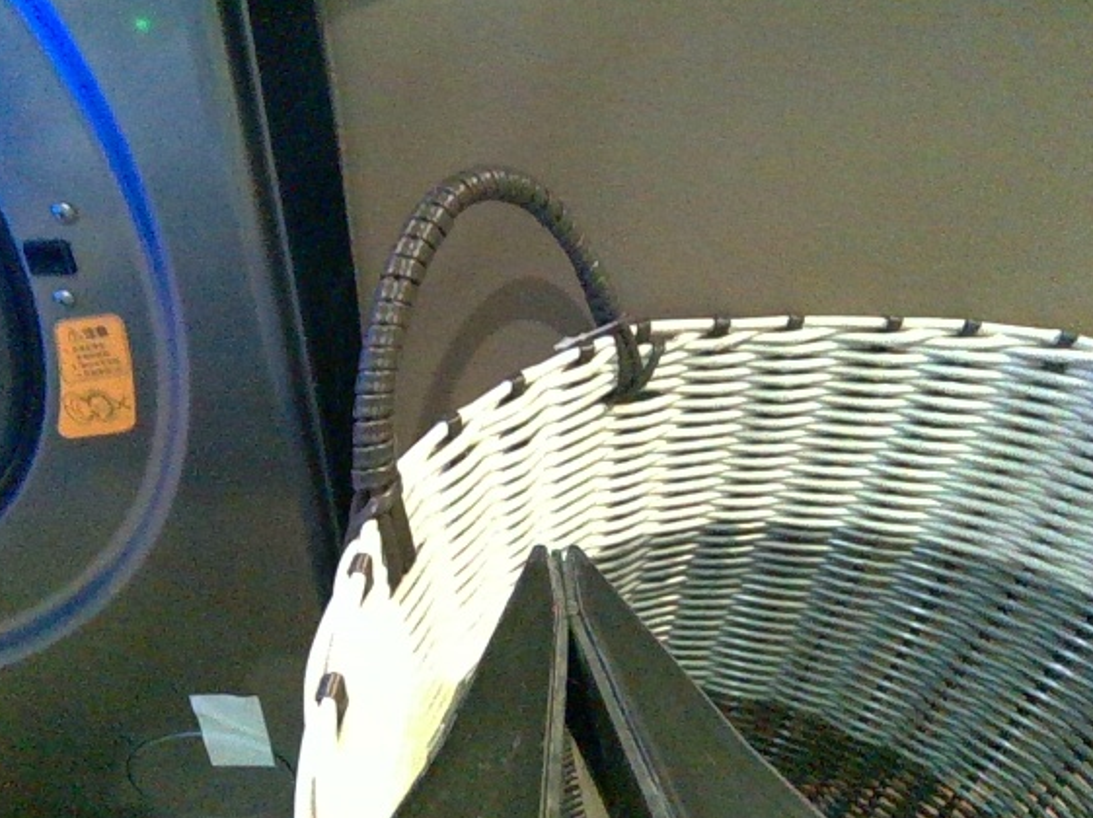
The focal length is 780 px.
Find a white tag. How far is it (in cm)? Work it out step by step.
Position in the image: (232, 721)
Endpoints: (201, 731), (267, 731)
Apparent size = 267 − 201 = 66 px
True size ≈ 4.2 cm
Depth = focal length × true size ÷ apparent size = 780 × 4.2 ÷ 66 = 49.6 cm
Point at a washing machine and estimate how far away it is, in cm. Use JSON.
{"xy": [104, 298], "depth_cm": 32.0}
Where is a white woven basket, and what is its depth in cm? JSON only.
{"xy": [838, 507], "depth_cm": 38.9}
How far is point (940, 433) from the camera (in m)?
0.364
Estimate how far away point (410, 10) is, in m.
0.279
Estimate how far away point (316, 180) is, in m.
0.311
